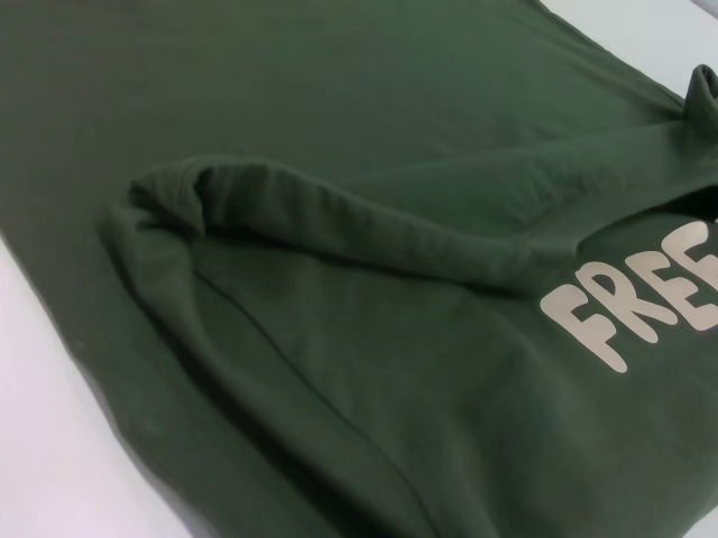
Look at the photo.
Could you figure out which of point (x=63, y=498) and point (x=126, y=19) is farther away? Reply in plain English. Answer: The more distant is point (x=126, y=19).
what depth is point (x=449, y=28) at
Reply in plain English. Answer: Approximately 52.4cm.
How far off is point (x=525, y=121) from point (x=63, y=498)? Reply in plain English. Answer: Roughly 36.5cm.
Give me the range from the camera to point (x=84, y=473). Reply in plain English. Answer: About 19.7cm from the camera.
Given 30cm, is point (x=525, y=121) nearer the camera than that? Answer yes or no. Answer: No
